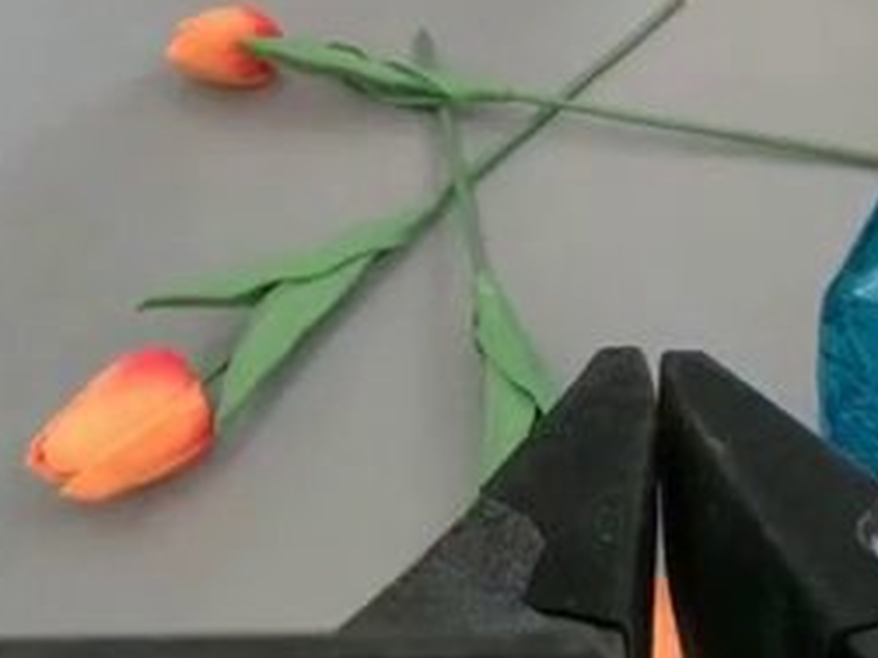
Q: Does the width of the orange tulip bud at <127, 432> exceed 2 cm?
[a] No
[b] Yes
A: b
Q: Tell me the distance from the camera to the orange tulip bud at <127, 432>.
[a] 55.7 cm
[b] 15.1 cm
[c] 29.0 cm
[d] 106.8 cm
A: c
